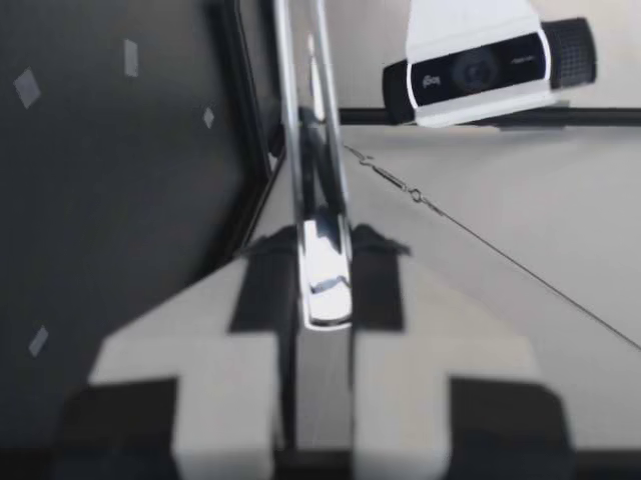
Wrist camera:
Is the surface at (629, 152) in front of the surface at (538, 322), as seen from the camera?
No
I want to know how far the surface at (538, 322) is from the surface at (434, 232).
18.1 cm
Is the separation between the surface at (507, 302) and the camera under 40 cm?
No
